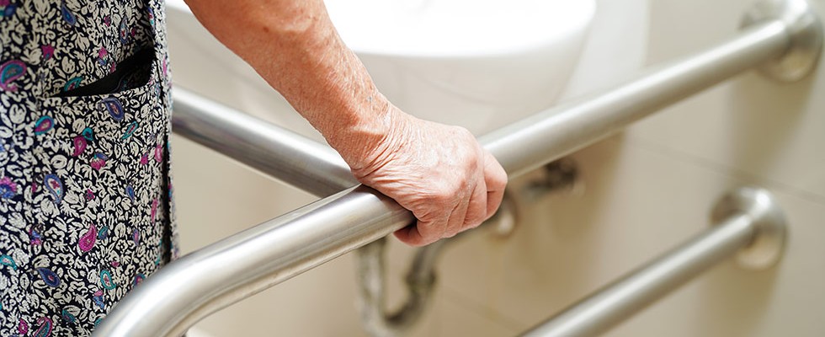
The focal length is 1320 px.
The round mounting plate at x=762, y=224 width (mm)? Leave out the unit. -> 75
